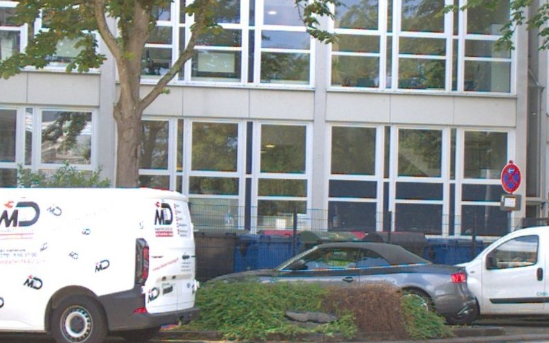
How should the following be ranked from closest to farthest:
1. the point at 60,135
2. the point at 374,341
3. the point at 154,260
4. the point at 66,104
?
1. the point at 154,260
2. the point at 374,341
3. the point at 66,104
4. the point at 60,135

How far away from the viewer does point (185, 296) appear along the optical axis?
14207mm

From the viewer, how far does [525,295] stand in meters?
19.3

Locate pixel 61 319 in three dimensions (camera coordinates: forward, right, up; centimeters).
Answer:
(1347, -256, -170)

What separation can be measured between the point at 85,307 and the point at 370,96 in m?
17.3

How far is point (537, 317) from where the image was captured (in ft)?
68.2

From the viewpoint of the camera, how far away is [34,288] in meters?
13.6

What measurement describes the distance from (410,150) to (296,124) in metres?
3.41

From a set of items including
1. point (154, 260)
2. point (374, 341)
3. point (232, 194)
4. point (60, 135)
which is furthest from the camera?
point (60, 135)

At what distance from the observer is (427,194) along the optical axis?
29.8 metres

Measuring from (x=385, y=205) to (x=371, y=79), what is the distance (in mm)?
4029

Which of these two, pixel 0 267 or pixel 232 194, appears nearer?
pixel 0 267

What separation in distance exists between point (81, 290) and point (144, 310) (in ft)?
2.78

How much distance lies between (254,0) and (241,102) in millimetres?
2610

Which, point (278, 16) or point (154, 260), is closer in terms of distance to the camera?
point (154, 260)

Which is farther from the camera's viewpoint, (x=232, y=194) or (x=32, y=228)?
(x=232, y=194)

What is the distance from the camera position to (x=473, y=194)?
3004cm

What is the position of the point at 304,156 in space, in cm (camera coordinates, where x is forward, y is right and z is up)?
(3178, 87, 39)

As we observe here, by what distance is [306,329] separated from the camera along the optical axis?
50.4 feet

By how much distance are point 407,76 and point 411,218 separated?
401 inches

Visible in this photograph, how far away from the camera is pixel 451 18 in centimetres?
3012

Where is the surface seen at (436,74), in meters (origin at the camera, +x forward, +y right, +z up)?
(30.40, 4.39, 2.50)

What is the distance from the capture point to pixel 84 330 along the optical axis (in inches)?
530
